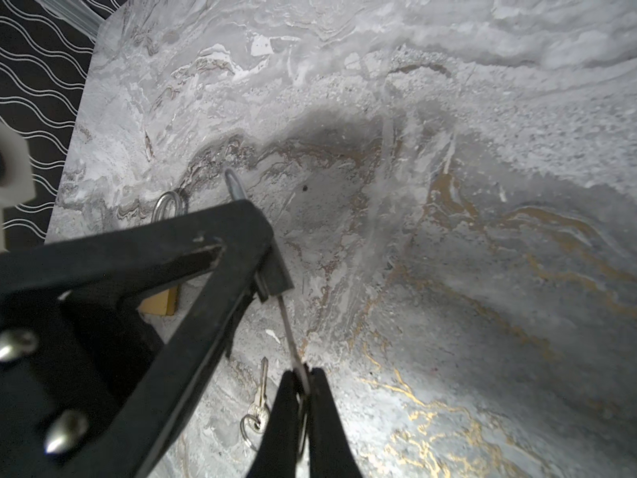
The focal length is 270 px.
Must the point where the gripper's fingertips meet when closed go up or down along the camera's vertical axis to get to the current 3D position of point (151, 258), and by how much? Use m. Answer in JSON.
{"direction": "up", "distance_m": 0.043}

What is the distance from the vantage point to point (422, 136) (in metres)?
0.165

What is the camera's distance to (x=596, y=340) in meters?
0.118

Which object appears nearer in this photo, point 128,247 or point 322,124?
point 128,247

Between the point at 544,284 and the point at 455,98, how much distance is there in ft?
0.339

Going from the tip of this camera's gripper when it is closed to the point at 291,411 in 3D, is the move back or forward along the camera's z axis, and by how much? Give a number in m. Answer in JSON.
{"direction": "back", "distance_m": 0.022}

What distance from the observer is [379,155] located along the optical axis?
0.176 metres

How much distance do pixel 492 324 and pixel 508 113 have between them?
0.335ft

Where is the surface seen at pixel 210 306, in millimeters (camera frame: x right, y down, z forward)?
(-30, 17, 71)

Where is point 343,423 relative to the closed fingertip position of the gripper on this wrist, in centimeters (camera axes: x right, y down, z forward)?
(2.1, 5.2, 6.3)

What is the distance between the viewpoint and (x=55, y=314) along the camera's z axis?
0.218ft

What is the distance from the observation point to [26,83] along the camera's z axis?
0.461 metres

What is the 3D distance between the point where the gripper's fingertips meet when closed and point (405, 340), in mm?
78

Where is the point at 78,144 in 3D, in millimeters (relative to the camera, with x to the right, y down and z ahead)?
(-426, -156, 443)

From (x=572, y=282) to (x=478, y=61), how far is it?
0.119m

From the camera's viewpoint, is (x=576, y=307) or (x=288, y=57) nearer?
(x=576, y=307)

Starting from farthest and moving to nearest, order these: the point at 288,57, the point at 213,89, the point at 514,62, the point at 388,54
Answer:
the point at 213,89, the point at 288,57, the point at 388,54, the point at 514,62

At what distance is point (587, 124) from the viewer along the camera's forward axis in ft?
0.428

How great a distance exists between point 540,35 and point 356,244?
0.141 m

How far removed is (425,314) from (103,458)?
139 millimetres

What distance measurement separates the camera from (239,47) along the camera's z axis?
0.267 meters

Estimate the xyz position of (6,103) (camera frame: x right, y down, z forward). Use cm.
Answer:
(-56.3, -22.9, 44.0)

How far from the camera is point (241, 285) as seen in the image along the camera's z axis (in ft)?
0.248

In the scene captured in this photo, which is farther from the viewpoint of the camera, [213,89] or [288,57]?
[213,89]

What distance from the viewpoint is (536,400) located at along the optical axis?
0.405 ft

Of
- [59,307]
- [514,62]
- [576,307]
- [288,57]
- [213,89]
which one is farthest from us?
[213,89]

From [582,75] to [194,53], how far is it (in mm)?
355
